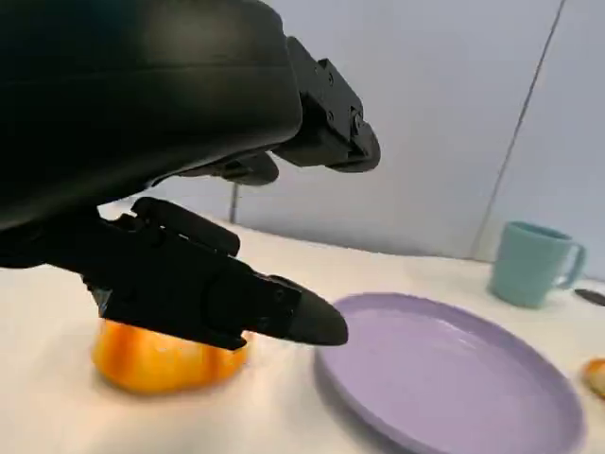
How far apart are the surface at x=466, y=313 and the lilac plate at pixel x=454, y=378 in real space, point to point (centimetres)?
8.7 cm
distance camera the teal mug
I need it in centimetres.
45.1 cm
